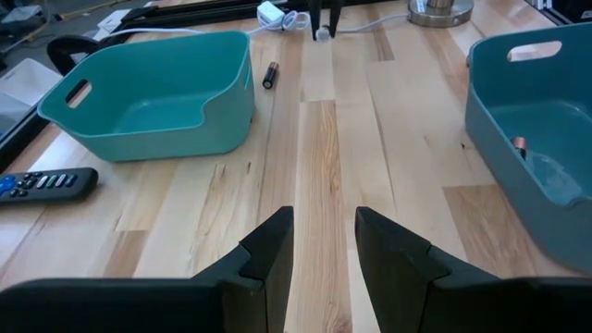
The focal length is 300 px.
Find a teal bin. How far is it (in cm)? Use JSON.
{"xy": [165, 106], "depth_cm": 40.2}
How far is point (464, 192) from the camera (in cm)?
25.3
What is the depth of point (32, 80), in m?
1.754
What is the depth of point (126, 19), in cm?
60.6
